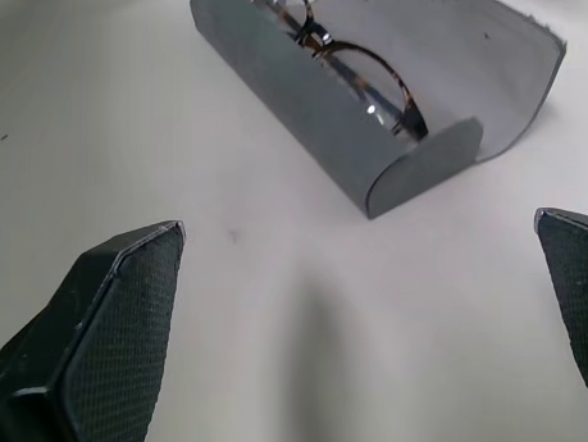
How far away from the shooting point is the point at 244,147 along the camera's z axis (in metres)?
0.209

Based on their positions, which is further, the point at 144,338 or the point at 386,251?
the point at 386,251

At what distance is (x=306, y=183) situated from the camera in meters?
0.196

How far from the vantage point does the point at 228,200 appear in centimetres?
18.9

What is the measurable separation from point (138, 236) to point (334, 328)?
0.085m

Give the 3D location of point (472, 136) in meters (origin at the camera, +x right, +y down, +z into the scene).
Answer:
(0.069, -0.033, 0.192)

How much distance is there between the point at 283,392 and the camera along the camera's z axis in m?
0.142

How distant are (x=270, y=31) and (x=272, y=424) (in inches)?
5.87

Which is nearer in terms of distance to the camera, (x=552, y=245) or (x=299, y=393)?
(x=552, y=245)

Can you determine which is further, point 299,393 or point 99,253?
point 299,393

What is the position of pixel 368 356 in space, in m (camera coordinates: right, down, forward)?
(0.022, 0.040, 0.150)

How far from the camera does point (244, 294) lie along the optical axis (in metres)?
0.163

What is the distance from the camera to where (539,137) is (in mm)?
212

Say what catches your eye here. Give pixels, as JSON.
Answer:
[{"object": "glasses", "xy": [343, 64]}]

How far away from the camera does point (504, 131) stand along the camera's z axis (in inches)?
8.42

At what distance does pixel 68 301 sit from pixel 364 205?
0.131 metres

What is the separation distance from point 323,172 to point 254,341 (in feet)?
0.252

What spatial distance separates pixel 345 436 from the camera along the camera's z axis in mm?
135
